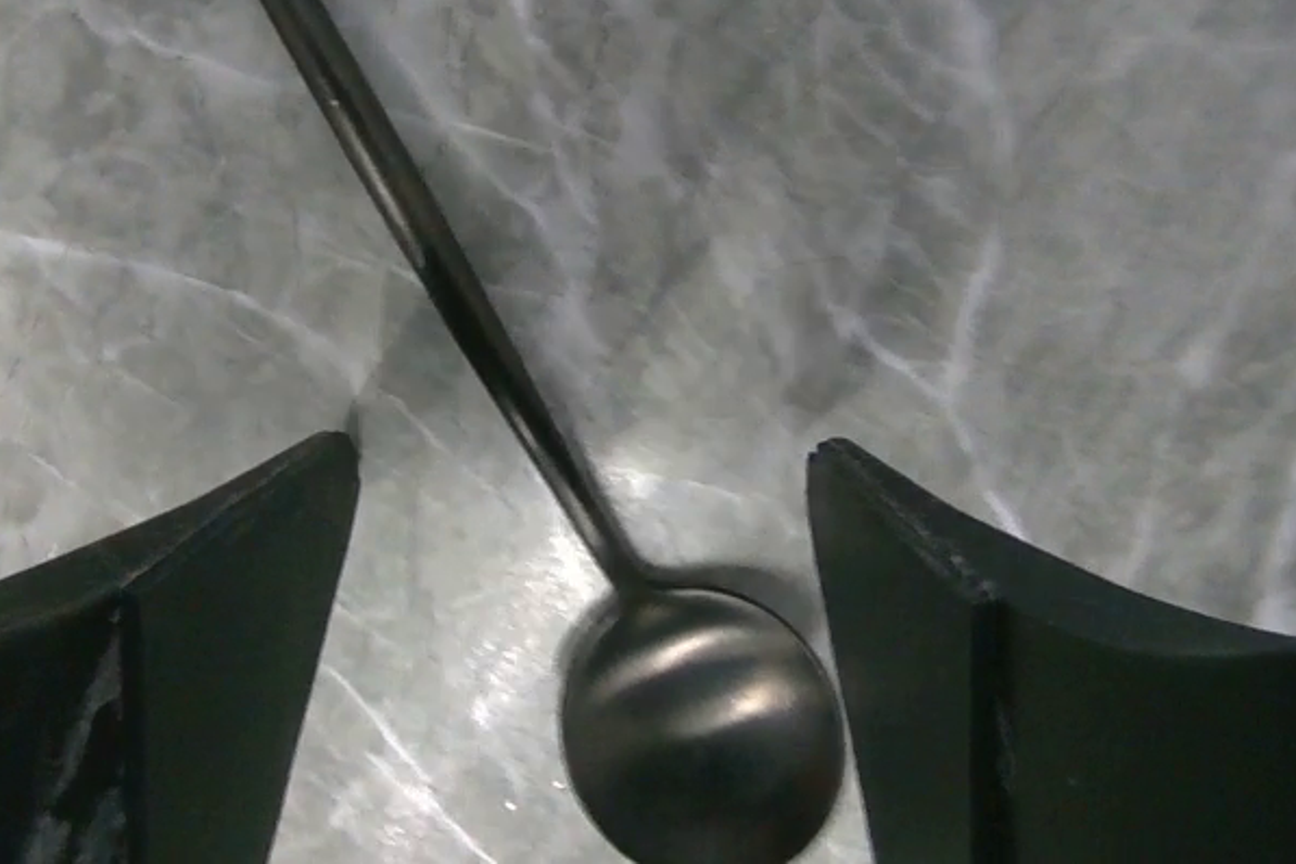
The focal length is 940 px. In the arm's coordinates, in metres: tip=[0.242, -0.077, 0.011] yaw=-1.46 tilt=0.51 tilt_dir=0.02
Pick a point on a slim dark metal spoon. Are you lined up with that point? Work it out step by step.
Slim dark metal spoon: at (700, 700)
Going straight down, the gripper lands at: (581, 432)
Error right in the image ≈ 0.020 m
Error up in the image ≈ -0.046 m
Image right, in the arm's axes = (cos(yaw), sin(yaw)) = (cos(-1.46), sin(-1.46)) = (0.111, -0.994)
Image up, in the arm's axes = (-sin(yaw), cos(yaw)) = (0.994, 0.111)
Move = error right × image right + error up × image up = 0.020 × (0.111, -0.994) + (-0.046) × (0.994, 0.111) = (-0.044, -0.025) m
Goal = tip + move = (0.242, -0.077) + (-0.044, -0.025) = (0.198, -0.102) m
Distance to move = √((-0.044)² + (-0.025)²) = 0.051 m
Lined up (within 0.02 m)? 0.051 ≥ 0.02, so no
